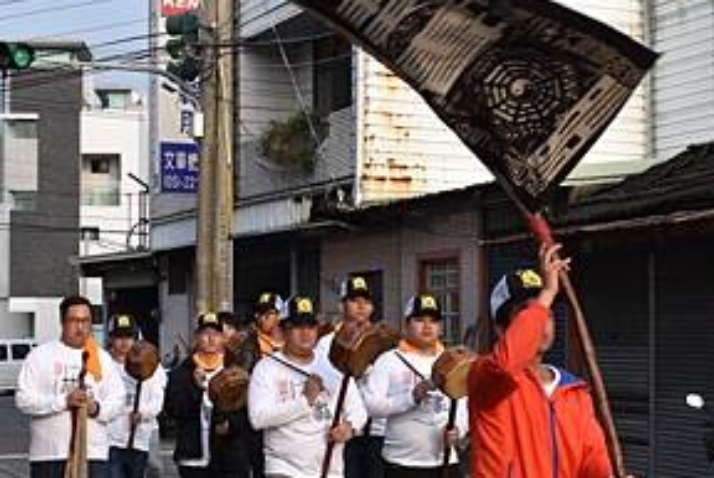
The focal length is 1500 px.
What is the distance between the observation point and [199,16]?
1987 cm

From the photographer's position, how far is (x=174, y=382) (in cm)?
1144

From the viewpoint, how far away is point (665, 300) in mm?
15870

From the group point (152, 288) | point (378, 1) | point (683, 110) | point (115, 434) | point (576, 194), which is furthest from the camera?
point (152, 288)

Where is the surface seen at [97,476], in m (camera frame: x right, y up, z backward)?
(-1.66, -1.53, -9.54)

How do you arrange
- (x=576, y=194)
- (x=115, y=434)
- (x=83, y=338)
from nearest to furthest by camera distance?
(x=83, y=338) → (x=115, y=434) → (x=576, y=194)

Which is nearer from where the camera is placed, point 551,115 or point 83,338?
point 551,115

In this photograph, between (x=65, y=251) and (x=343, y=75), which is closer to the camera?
(x=343, y=75)

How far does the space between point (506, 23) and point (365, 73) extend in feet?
61.0

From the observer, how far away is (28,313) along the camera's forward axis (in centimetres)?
6407

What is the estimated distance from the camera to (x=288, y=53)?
27.9 meters

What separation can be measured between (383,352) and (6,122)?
58.9 meters

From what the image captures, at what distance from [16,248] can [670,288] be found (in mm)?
52248

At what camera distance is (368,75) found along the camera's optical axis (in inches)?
931

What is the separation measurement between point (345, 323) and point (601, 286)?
7.89m

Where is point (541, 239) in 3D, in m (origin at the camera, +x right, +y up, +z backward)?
(0.62, 0.00, -5.02)

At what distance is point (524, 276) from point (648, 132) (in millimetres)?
19489

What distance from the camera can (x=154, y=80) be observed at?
34.1m

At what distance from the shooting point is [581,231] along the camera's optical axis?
601 inches

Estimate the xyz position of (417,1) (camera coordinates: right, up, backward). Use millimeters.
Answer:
(203, 796, -5068)

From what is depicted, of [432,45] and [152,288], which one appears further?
[152,288]

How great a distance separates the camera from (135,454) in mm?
11537

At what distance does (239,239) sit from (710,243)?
47.3 feet
